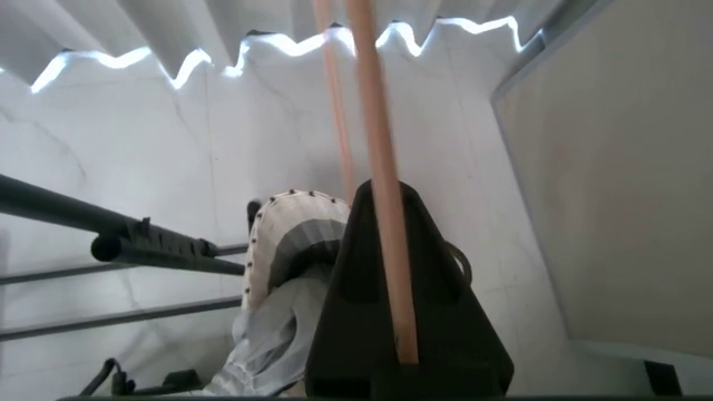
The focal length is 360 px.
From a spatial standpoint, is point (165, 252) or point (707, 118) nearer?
point (165, 252)

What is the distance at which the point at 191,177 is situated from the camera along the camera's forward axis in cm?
105.8

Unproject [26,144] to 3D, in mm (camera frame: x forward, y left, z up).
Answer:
(1034, 949, 170)

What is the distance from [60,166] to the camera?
1032mm

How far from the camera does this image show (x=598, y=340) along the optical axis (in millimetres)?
950

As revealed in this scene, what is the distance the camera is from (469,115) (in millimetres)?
1188

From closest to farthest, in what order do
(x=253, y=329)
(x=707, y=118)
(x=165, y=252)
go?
(x=165, y=252), (x=253, y=329), (x=707, y=118)

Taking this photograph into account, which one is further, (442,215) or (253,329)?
(442,215)

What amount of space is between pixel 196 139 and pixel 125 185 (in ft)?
0.784

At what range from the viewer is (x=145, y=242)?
0.355m

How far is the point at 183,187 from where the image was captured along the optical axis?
3.448 feet

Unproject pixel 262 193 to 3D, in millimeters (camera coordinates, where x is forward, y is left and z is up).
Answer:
(1067, 268, 28)

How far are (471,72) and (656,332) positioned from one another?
34.94 inches

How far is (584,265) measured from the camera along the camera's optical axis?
3.155ft

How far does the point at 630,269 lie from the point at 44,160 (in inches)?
62.30

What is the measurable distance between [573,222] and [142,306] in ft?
3.933

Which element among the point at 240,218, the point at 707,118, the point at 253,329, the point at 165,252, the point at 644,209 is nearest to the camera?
the point at 165,252

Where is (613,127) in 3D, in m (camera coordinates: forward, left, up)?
(0.834, -0.609, 0.176)

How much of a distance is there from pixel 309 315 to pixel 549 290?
82.9cm

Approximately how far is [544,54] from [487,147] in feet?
1.013

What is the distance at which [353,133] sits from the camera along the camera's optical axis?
113.1cm

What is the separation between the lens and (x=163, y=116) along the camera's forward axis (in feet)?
3.555
